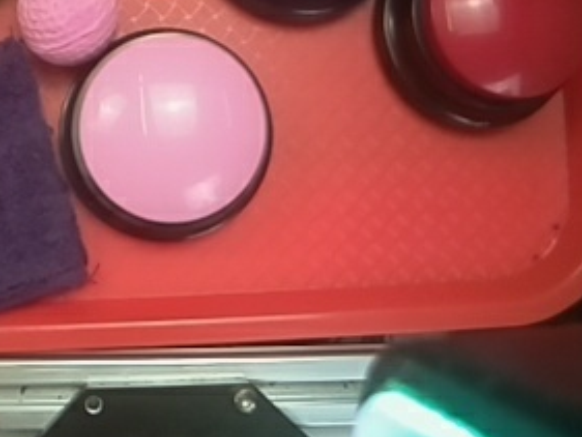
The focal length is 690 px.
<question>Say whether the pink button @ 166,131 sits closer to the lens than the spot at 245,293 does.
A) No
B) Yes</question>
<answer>B) Yes</answer>
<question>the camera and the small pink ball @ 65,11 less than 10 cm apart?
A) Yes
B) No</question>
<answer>B) No</answer>
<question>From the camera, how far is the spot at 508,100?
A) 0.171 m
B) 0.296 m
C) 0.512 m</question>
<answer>B) 0.296 m</answer>
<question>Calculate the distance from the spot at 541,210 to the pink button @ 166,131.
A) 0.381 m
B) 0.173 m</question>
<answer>B) 0.173 m</answer>
